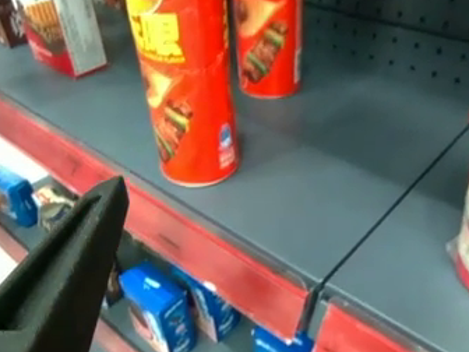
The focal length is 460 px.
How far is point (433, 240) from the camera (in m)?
0.306
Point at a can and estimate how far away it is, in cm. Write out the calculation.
Position in the image: (267, 53)
Edges: (236, 27), (300, 27)
Size in pixels = 300 − 236 = 64 px
True size ≈ 6.1 cm
Distance from the camera = focal length × true size / size in pixels = 460 × 6.1 / 64 = 43.8 cm
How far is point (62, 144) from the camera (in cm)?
43.1
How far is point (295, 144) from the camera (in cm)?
39.6
